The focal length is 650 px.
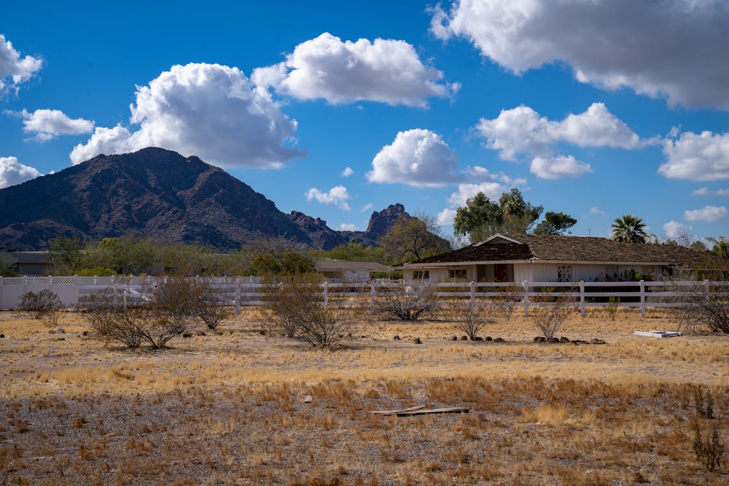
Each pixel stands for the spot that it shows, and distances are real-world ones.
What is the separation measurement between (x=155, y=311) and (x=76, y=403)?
935 centimetres

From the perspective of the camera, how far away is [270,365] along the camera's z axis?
14133mm

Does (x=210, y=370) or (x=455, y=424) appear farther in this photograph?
(x=210, y=370)

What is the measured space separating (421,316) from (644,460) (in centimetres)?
2005

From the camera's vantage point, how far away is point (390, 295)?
83.7ft

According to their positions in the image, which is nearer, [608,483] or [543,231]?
[608,483]

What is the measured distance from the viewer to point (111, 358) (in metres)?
15.2

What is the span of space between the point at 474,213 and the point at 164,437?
226 feet

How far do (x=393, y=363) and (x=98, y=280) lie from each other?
25327mm

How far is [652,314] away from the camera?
1048 inches

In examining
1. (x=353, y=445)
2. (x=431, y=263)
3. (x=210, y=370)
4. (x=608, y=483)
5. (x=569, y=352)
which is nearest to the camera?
(x=608, y=483)

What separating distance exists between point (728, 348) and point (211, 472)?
1368cm

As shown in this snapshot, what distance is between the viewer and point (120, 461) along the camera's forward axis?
678cm

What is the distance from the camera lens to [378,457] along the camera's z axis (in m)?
6.88

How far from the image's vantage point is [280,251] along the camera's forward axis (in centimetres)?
4847

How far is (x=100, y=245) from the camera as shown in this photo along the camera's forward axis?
75.1 meters

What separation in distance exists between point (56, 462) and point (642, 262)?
40.0 meters

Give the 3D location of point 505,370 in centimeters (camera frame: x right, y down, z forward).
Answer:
(275, 249, 1278)

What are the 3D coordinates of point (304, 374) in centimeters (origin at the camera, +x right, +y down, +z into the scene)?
(-115, 251, 1242)

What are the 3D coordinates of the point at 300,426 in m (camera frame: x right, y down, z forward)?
(-0.80, 2.32, 8.24)

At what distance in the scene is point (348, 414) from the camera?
8.90 m

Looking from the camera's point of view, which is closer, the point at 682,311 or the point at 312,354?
the point at 312,354

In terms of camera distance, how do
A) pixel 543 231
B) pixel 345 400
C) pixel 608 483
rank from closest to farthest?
1. pixel 608 483
2. pixel 345 400
3. pixel 543 231
